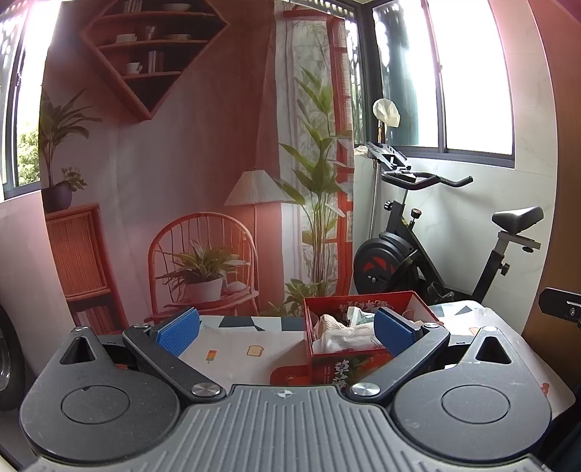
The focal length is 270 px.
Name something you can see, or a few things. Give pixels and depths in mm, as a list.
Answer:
- exercise bike [414,243]: 1270 mm
- patterned tablecloth [232,345]: 705 mm

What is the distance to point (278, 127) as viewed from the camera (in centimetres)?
95.4

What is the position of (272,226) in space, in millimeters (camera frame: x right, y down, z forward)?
(-49, -75, 1051)

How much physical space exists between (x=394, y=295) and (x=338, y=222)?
57.8 cm

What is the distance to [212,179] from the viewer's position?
0.88 m

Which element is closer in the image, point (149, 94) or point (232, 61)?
point (149, 94)

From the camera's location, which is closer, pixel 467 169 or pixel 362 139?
pixel 467 169

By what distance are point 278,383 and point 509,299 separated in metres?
1.26

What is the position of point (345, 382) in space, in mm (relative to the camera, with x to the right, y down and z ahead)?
(122, 278, 492)

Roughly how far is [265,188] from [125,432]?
0.99 metres

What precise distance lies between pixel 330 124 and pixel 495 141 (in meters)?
0.98

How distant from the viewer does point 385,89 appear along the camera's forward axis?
166.0 cm

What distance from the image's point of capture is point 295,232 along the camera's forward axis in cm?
110.7

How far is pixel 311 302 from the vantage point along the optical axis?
2.250 feet

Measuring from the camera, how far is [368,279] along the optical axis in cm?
155.3

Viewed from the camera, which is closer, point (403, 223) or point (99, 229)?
point (99, 229)

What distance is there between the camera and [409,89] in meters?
1.49

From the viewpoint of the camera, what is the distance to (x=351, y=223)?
125.2 cm
